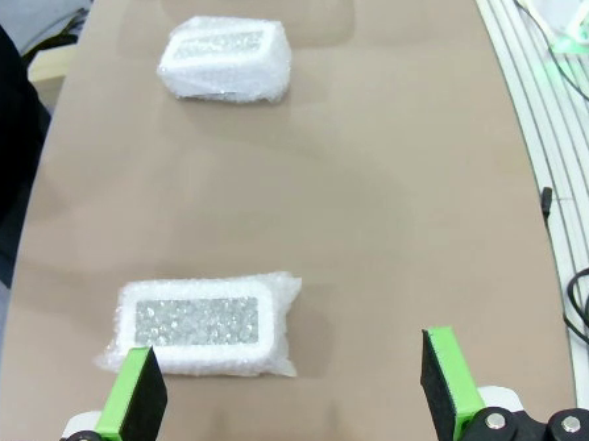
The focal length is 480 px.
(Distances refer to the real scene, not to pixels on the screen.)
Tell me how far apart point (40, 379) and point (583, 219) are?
74.0cm

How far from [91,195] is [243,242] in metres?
0.193

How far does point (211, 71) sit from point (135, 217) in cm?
18.5

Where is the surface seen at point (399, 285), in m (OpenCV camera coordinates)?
(0.104, 0.064, 0.464)

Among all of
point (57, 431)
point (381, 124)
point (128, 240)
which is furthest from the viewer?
point (381, 124)

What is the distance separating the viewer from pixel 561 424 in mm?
92

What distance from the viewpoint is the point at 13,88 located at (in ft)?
2.006

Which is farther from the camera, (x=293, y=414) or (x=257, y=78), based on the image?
(x=257, y=78)

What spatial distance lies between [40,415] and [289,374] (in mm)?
265

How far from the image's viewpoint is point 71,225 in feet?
1.665

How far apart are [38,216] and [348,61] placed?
0.430 meters

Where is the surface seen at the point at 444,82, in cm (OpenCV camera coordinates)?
(19.0, -17.4, 56.9)

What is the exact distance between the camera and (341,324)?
1.475 ft

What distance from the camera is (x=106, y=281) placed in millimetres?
478

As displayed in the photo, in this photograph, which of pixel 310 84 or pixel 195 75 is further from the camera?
pixel 310 84

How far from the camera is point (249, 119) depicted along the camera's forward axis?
55.6cm

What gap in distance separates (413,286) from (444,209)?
0.306ft

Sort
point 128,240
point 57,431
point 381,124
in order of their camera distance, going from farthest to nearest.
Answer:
point 381,124
point 128,240
point 57,431

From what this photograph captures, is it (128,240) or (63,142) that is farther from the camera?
(63,142)

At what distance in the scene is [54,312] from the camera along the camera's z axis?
1.524ft

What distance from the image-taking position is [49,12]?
2.005 metres

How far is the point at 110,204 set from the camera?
20.33 inches

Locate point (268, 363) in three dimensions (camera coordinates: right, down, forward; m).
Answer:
(-0.022, 0.122, 0.393)
